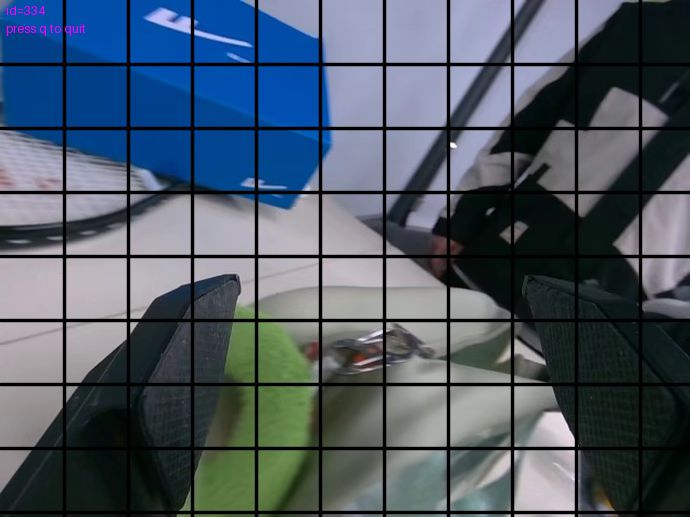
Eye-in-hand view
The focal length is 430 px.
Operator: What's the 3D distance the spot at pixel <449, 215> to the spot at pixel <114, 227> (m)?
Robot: 0.66 metres
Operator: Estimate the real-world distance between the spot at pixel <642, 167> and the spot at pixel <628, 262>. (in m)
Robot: 0.16 metres
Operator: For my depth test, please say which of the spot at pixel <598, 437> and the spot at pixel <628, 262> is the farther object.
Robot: The spot at pixel <628, 262>
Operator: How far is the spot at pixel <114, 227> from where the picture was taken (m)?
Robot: 0.39 metres
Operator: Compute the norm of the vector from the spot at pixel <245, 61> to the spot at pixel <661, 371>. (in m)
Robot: 0.52 metres
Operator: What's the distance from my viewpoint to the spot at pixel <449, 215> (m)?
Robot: 0.89 metres
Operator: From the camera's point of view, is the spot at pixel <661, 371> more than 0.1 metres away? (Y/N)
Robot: N
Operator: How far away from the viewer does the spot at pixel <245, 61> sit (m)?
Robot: 0.49 metres
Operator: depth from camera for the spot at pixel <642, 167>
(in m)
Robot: 0.69 metres
